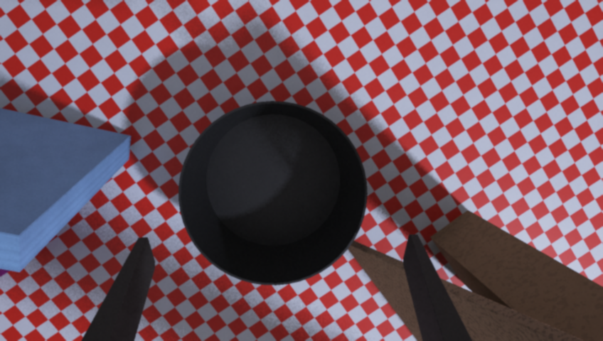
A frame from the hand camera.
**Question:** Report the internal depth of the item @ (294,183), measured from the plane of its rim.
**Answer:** 4.3 centimeters

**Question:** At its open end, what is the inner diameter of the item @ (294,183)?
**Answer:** 9.9 centimeters

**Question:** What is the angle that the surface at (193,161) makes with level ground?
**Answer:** 80°

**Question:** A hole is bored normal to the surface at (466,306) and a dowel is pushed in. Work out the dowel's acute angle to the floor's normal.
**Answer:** 76°

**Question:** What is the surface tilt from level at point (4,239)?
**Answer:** 14°

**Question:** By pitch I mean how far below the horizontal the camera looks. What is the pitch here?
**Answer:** 80°

